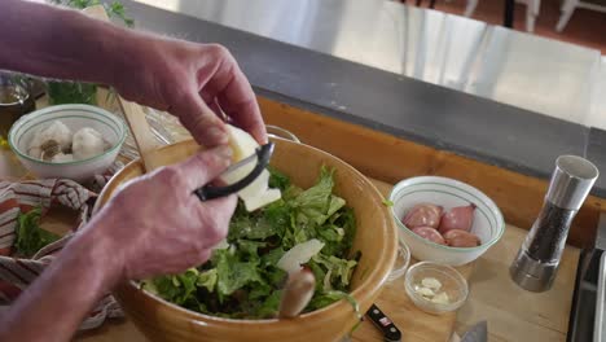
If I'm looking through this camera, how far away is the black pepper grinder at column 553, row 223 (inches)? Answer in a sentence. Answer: The camera sees the black pepper grinder at column 553, row 223 at a depth of 44.9 in.
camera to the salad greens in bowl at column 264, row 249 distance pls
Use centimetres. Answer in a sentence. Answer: The estimated depth of the salad greens in bowl at column 264, row 249 from the camera is 106.8 cm.
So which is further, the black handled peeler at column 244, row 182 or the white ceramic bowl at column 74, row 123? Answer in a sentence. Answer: Between the black handled peeler at column 244, row 182 and the white ceramic bowl at column 74, row 123, the object deeper in the scene is the white ceramic bowl.
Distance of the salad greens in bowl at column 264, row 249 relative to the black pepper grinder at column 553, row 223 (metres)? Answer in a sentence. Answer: The 3D distance between the black pepper grinder at column 553, row 223 and the salad greens in bowl at column 264, row 249 comes to 0.366 m.
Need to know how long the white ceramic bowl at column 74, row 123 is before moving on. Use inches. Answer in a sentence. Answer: Measured end to end, the white ceramic bowl at column 74, row 123 is approximately 6.0 in.
